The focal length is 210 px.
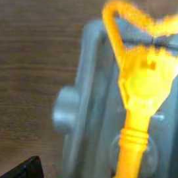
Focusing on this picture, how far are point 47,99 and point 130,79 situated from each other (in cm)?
9.0

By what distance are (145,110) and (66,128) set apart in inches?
0.94

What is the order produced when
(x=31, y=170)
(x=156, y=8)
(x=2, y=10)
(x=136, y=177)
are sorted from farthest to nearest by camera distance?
(x=2, y=10)
(x=156, y=8)
(x=31, y=170)
(x=136, y=177)

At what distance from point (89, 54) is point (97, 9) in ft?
0.26

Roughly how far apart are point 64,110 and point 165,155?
0.03 metres

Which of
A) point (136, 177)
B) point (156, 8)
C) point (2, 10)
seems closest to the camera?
point (136, 177)

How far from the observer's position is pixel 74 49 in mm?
132

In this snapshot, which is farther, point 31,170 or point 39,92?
point 39,92

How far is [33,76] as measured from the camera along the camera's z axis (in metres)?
0.14

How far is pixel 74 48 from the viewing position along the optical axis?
132 millimetres

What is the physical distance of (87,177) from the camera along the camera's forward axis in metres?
0.06

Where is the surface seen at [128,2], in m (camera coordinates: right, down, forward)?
(0.024, -0.052, 0.126)

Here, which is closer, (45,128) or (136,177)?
(136,177)

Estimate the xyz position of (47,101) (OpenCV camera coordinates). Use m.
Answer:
(-0.024, 0.008, 0.133)

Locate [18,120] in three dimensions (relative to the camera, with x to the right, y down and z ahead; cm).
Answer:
(-4.2, 1.9, 13.7)

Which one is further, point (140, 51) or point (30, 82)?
point (30, 82)

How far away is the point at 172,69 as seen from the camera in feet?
0.17

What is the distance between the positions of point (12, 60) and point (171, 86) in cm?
11.1

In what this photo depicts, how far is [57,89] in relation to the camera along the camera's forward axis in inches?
5.20

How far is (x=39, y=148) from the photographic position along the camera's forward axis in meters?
0.13

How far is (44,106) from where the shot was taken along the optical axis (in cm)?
13.3

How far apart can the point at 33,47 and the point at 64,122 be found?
0.09 metres

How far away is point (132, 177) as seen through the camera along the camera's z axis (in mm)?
49
